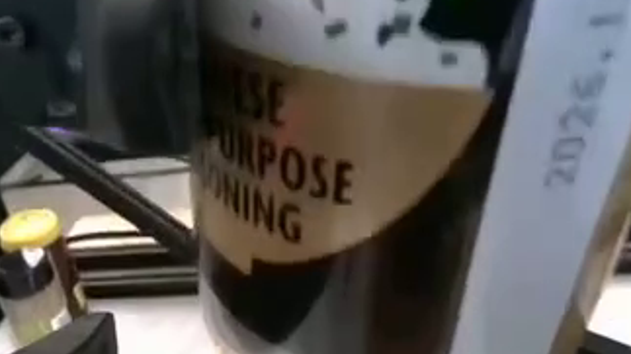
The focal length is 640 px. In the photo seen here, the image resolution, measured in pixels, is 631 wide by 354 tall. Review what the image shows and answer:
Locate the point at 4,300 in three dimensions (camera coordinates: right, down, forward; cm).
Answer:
(-23.4, 9.2, 45.5)

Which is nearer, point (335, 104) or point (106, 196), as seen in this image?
point (335, 104)

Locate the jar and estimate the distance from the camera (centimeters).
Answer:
(420,151), 5.9 centimeters

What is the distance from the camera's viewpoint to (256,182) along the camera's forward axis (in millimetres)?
67

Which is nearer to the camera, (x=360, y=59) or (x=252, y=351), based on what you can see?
(x=360, y=59)

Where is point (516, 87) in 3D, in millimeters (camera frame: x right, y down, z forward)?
(17, -8, 56)

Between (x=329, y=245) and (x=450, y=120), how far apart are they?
0.018m

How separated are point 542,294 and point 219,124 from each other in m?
0.039

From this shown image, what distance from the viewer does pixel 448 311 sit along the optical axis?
67 millimetres

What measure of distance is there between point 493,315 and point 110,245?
63.5cm

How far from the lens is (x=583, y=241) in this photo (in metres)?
0.066

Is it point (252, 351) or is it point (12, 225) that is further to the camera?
point (12, 225)

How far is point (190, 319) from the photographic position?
21.66 inches

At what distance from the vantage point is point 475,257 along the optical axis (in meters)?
0.064

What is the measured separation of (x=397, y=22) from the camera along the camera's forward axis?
5.5 cm

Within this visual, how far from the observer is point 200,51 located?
68 mm

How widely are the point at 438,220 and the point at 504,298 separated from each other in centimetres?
1.3

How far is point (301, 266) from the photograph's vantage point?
2.68 inches
